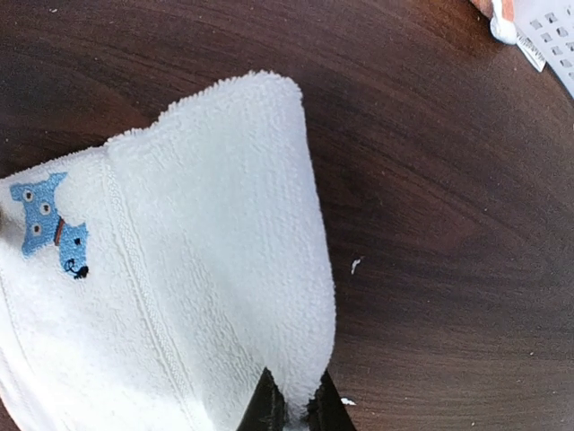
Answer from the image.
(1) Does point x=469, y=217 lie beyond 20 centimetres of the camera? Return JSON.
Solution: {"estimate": false}
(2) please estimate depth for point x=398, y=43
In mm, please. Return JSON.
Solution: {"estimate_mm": 124}
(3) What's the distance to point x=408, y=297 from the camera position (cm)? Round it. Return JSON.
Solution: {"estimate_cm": 13}
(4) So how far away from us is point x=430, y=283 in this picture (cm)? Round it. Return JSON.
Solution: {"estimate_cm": 13}
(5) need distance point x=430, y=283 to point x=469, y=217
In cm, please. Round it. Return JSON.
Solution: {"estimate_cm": 4}
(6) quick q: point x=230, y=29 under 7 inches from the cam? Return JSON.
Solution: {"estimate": true}
